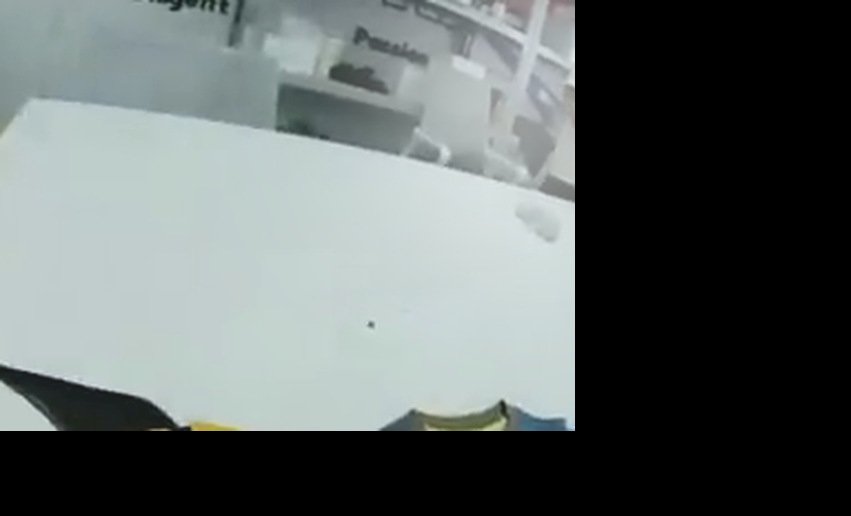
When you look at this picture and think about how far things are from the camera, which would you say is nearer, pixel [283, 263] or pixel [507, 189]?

pixel [283, 263]

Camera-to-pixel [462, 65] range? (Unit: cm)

228.8

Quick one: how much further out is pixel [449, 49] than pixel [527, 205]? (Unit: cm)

189.3

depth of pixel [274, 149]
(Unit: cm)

89.1

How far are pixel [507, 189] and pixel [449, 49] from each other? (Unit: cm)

205.9

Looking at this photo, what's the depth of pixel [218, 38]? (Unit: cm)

245.5

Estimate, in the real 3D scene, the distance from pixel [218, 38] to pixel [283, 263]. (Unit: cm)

219.8

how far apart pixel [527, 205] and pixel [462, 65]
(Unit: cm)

152.2

